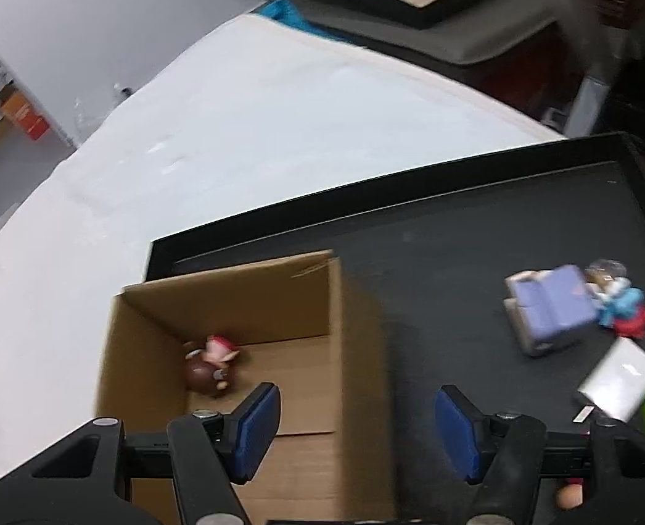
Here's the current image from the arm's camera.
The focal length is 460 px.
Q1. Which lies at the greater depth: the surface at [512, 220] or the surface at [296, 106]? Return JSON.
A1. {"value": "surface at [296, 106]"}

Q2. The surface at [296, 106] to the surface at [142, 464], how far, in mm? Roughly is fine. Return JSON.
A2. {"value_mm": 418}

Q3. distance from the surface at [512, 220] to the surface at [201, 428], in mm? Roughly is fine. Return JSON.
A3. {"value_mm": 272}

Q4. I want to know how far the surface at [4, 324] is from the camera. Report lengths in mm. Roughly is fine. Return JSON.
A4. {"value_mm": 456}

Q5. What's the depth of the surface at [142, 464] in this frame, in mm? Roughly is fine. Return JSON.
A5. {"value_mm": 85}

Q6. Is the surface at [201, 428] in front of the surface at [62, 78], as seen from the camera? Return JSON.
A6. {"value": true}

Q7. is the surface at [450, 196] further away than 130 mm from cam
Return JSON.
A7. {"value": true}

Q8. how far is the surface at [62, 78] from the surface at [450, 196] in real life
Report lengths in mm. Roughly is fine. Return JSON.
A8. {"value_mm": 1368}

